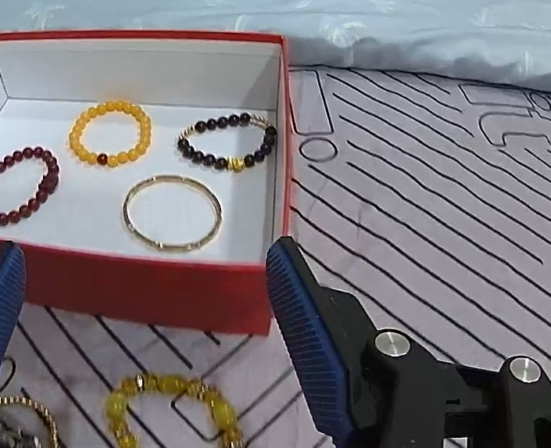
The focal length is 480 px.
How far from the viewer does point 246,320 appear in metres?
0.23

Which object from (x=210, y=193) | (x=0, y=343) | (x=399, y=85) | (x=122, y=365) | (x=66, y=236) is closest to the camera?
(x=0, y=343)

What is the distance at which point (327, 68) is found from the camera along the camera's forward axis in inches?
15.25

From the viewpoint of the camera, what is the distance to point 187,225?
284mm

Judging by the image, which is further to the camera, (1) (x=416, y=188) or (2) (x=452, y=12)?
(2) (x=452, y=12)

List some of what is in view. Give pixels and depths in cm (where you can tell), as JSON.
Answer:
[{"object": "red box", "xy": [144, 293], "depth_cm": 21.3}, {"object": "yellow beaded bracelet", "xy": [183, 442]}, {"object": "striped sheet", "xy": [456, 231], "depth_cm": 29.5}]

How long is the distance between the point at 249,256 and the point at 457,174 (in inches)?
6.23

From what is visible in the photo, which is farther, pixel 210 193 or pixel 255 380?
pixel 210 193

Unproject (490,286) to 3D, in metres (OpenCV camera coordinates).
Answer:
(0.131, 0.042, 0.271)

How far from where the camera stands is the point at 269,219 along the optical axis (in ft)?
0.96

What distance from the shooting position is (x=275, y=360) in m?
0.24

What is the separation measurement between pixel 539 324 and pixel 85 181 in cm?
30.0

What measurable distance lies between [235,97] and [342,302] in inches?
10.51

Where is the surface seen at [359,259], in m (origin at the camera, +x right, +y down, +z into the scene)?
(0.049, 0.021, 0.280)

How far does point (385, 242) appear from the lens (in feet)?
0.94

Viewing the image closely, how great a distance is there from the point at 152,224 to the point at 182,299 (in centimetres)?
8.1

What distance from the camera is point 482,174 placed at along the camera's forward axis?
32.6 cm

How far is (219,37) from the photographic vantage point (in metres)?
0.31
